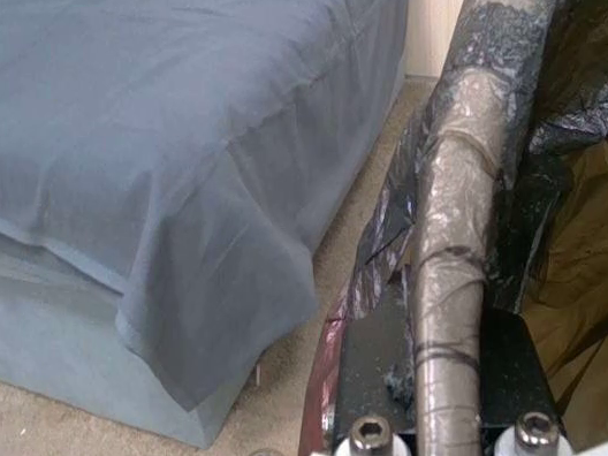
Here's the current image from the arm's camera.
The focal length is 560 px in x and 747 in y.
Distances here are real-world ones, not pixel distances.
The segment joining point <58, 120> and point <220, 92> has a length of 5.4 in.
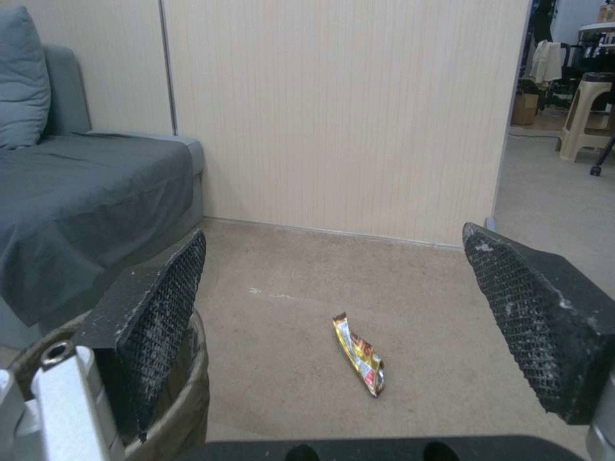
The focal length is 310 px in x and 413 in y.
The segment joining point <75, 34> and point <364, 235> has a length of 55.5 in.
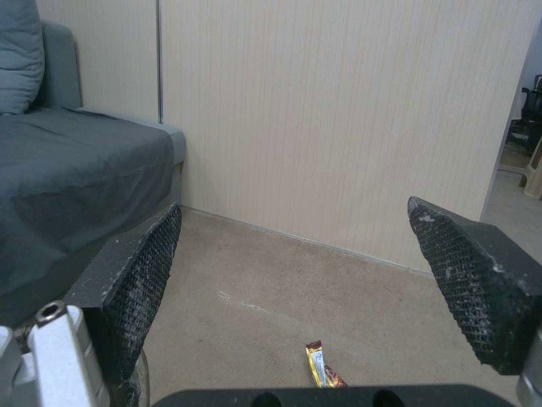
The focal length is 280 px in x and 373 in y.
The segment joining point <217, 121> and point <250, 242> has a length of 16.2 in.
